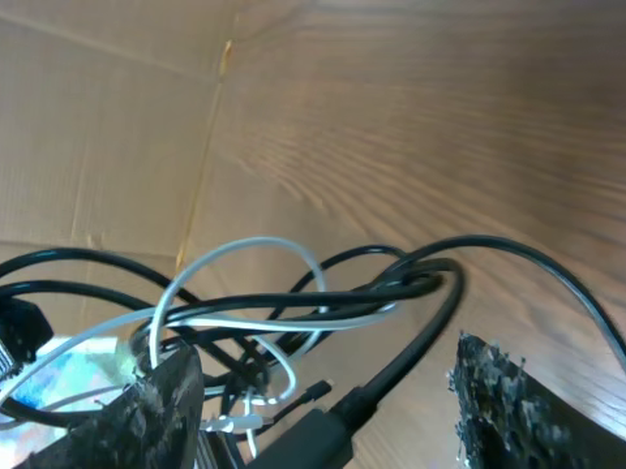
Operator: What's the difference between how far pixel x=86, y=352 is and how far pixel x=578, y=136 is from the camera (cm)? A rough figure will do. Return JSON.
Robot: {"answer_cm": 68}
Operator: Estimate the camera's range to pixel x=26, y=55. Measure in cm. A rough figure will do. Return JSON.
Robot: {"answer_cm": 71}
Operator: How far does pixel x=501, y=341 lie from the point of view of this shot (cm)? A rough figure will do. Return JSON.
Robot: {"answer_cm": 27}
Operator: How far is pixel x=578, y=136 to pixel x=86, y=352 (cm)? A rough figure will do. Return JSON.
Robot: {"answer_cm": 99}
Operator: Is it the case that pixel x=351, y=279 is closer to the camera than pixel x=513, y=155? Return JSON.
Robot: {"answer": false}
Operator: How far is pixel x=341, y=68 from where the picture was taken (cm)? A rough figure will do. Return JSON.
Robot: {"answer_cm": 47}
